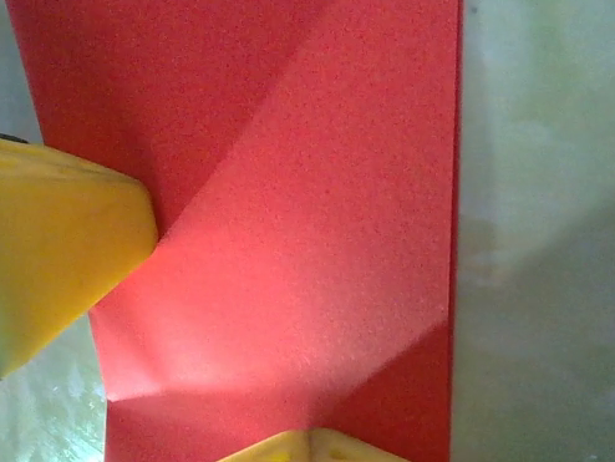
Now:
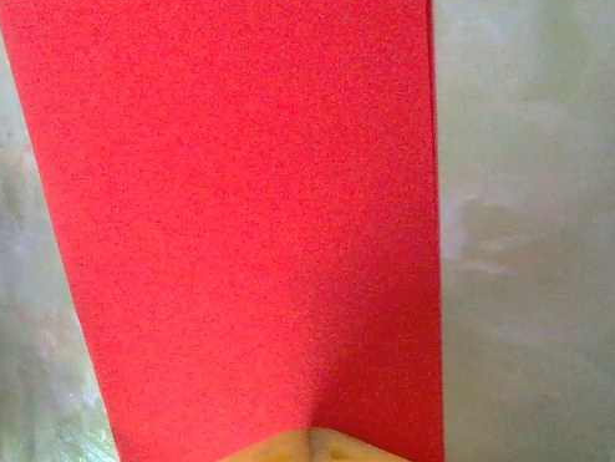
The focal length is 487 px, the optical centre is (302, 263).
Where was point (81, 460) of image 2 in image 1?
[66, 452]
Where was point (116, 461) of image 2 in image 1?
[102, 454]
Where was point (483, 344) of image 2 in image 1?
[468, 352]
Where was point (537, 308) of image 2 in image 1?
[520, 320]
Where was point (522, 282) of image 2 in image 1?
[506, 294]
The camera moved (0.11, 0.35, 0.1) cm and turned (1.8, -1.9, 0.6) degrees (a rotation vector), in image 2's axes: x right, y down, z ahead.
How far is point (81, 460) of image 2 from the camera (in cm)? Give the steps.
In image 1: (66, 452)
Lens distortion: small
Corrected for the turn = (66, 452) rotated by (-1.8, 1.9, -0.6) degrees = (85, 469)
Disparity in y = 469 − 460 = 9 px, too small to triangulate
Depth by eye ≈ 17.2 cm
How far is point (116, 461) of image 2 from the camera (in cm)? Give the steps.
In image 1: (102, 454)
Lens distortion: small
Corrected for the turn = (102, 454) rotated by (-1.8, 1.9, -0.6) degrees = (120, 471)
Disparity in y = 471 − 461 = 10 px
Pixels from centre = 471 − 263 = 208 px
Depth = (focal length × move down − pixels from centre × move ahead) ÷ disparity = (487 × 0.35 − 208 × 0.1) ÷ 10 = (170.45 − 20.8) ÷ 10 = 149.65 ÷ 10 = 15.0 cm
